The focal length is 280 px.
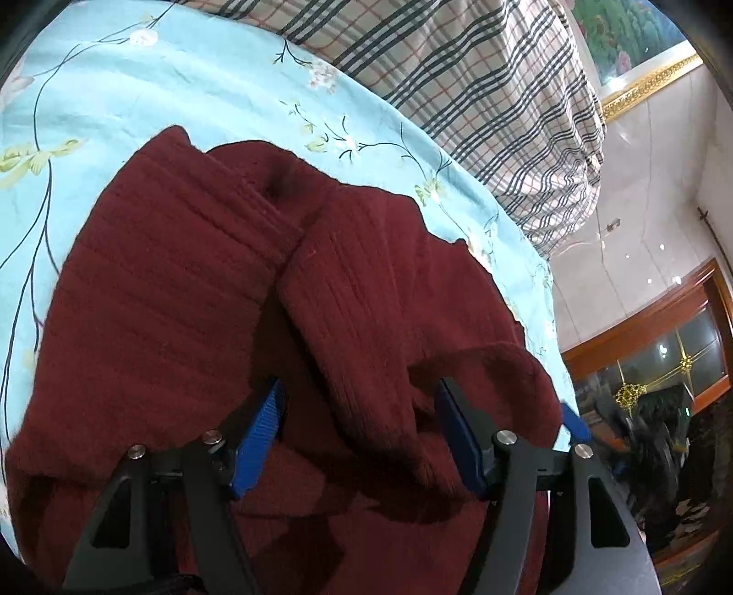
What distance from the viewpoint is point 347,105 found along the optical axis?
0.25 m

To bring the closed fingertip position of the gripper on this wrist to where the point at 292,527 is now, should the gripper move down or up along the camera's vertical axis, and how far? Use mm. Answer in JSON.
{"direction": "down", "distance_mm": 61}

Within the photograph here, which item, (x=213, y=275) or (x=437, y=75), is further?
(x=437, y=75)

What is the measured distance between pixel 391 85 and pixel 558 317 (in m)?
1.83

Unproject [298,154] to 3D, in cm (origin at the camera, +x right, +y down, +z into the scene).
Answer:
(-4.9, -12.0, 19.5)

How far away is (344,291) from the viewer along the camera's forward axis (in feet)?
0.38

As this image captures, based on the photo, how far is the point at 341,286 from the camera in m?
0.12

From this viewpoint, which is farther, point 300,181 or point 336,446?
point 300,181

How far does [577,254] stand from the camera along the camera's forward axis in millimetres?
1204

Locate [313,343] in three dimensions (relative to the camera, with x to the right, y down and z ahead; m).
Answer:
(-0.019, 0.014, 0.110)

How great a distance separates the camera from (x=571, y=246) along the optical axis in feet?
3.75

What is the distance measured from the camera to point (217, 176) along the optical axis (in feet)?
0.34

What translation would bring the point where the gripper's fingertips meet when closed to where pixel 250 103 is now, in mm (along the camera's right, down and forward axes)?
(-87, -197, 38)

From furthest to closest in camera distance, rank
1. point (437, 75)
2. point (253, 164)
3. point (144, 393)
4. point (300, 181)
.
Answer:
1. point (437, 75)
2. point (300, 181)
3. point (253, 164)
4. point (144, 393)

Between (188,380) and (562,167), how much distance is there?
2.396 ft

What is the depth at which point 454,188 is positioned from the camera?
0.38m

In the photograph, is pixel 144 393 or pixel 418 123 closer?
pixel 144 393

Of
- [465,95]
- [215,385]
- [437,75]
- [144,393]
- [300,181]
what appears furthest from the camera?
[465,95]

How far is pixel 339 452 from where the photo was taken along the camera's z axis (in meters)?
0.12

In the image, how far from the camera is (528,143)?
1.262ft

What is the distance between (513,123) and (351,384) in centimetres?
47.6

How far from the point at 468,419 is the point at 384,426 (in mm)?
38

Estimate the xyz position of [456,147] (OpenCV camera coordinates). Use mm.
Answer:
(152, -255, 379)

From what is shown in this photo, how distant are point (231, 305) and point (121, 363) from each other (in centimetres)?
5.2

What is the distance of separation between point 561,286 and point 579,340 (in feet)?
1.34

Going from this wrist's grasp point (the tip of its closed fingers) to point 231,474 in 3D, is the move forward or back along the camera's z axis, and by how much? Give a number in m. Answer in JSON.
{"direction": "back", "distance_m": 0.070}

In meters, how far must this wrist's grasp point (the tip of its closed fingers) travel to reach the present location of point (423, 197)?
0.27
